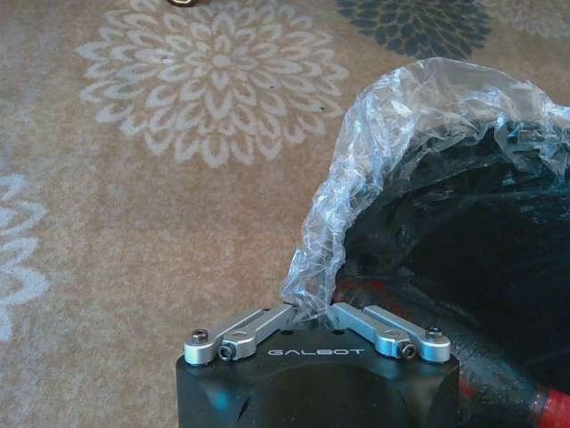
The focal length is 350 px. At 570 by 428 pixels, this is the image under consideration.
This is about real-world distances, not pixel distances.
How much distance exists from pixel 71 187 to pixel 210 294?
0.784 ft

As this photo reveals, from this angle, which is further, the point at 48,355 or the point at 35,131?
the point at 35,131

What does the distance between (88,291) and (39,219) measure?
11.9 centimetres

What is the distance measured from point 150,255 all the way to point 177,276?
1.77 inches

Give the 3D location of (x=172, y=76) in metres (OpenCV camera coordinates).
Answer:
(-0.191, -0.237, 0.582)

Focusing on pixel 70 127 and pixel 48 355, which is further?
pixel 70 127

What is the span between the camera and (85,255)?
43.1cm

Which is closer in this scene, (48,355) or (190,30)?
(48,355)

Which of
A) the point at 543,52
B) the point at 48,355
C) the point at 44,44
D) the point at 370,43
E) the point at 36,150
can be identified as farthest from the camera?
the point at 543,52

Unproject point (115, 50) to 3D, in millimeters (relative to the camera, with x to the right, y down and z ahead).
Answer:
(-289, -284, 587)

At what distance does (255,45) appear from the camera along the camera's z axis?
64.8 cm

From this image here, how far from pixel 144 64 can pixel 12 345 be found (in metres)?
0.45

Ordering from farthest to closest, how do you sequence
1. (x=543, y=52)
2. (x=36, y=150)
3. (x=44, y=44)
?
(x=543, y=52)
(x=44, y=44)
(x=36, y=150)

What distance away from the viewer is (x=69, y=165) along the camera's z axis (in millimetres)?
481

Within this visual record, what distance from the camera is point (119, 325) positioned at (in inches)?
15.84

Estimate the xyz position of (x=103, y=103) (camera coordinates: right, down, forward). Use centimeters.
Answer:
(-28.1, -17.7, 53.6)

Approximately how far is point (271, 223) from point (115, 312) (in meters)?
0.22

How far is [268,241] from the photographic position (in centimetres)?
47.9

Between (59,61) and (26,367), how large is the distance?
0.46 metres

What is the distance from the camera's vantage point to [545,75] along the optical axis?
2.455 feet

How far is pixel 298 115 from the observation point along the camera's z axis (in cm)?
58.7

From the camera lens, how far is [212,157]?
524mm

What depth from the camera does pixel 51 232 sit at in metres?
0.44
